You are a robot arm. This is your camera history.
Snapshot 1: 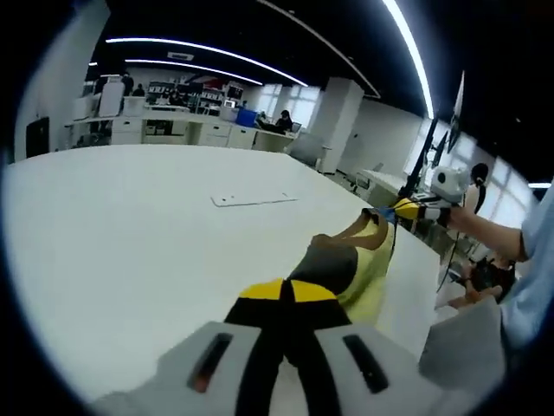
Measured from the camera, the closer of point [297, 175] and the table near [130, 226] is the table near [130, 226].
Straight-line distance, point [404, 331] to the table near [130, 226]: 60.4cm.
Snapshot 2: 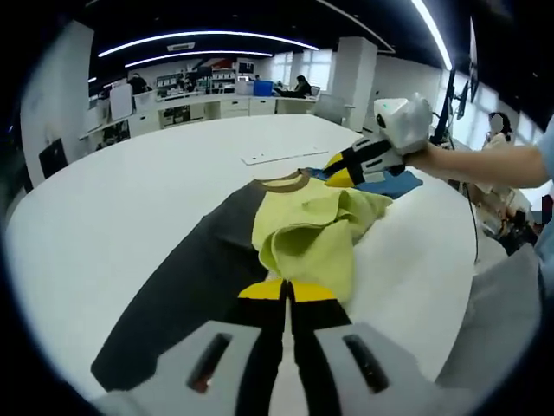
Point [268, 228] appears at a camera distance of 26.9cm.
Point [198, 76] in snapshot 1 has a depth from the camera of 469.2cm.
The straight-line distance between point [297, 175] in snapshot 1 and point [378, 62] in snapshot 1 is 346.4cm.
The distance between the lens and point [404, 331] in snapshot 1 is 24.3cm.
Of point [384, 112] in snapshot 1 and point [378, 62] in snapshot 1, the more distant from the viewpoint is point [384, 112] in snapshot 1.
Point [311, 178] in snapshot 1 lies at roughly 91.5cm from the camera.
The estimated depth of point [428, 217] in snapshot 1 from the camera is 27.5cm.
